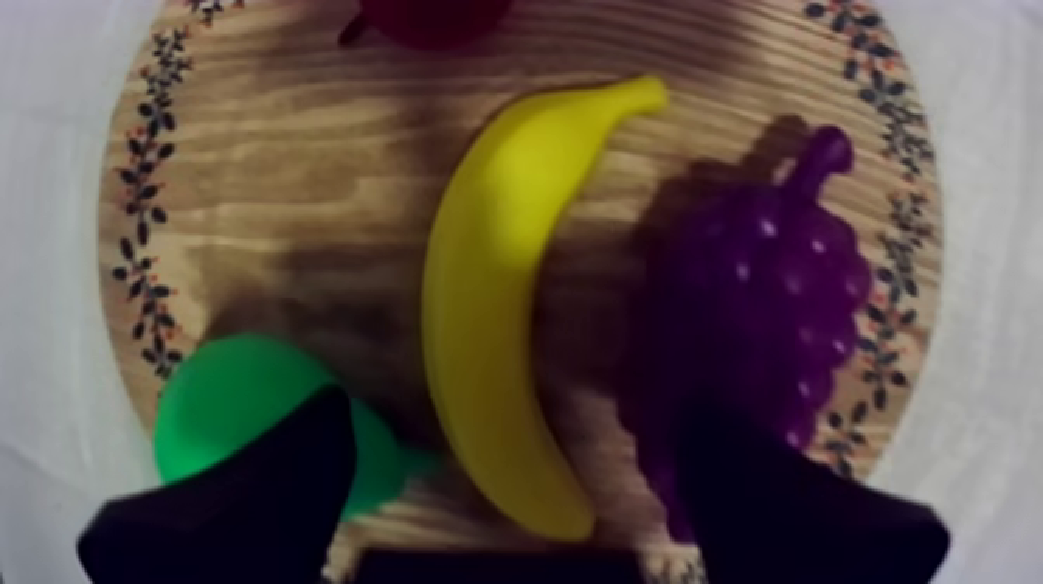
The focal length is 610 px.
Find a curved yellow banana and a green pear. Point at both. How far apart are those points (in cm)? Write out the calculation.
Curved yellow banana: at (489, 311), depth ~ 15.8 cm
Green pear: at (233, 413), depth ~ 14.9 cm
Difference in the image plane ~ 7.7 cm
Depth difference = 15.8 - 14.9 = 0.9 cm
Distance = sqrt(difference in the image plane**2 + depth difference**2) = sqrt(7.7**2 + 0.9**2) = 7.8 cm
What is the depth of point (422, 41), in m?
0.171
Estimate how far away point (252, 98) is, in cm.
17.5
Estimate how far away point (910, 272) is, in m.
0.181
